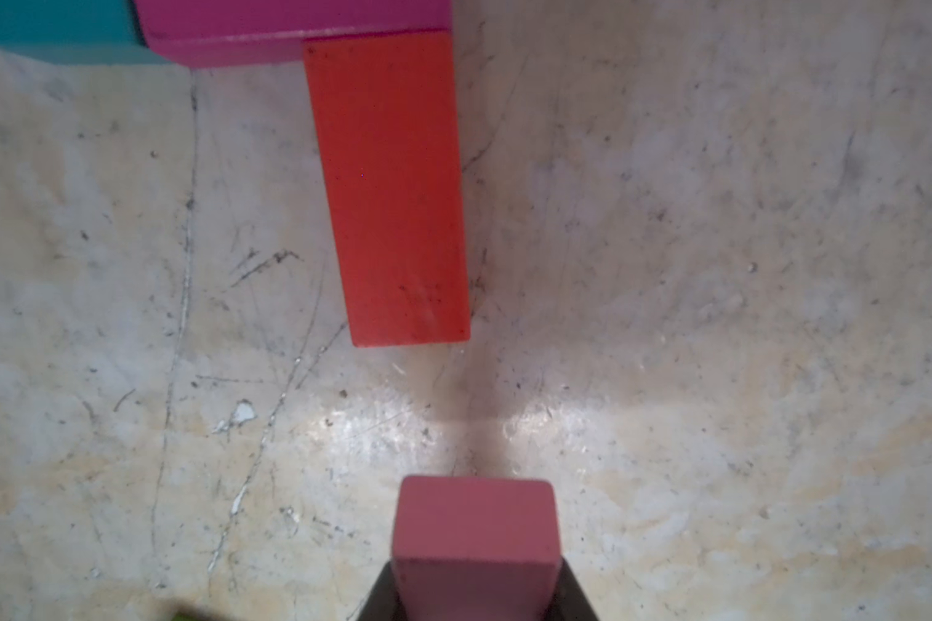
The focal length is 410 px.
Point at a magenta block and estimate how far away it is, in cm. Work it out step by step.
Pixel: (205, 30)
Opposite edges: (143, 30), (417, 30)
Apparent span = 417 - 143 = 274 px
Actual span: about 5.6 cm
Distance = focal length * actual span / apparent span = 410 * 5.6 / 274 = 8.4 cm
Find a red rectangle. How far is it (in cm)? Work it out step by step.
Pixel: (382, 81)
Opposite edges: (327, 194), (460, 185)
Apparent span = sqrt((460 - 327)^2 + (194 - 185)^2) = 133 px
Actual span: about 3.1 cm
Distance = focal length * actual span / apparent span = 410 * 3.1 / 133 = 9.6 cm
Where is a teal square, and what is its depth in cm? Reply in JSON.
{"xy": [54, 28], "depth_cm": 8.4}
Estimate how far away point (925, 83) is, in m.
0.100
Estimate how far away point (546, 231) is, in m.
0.111
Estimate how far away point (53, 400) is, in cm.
12.6
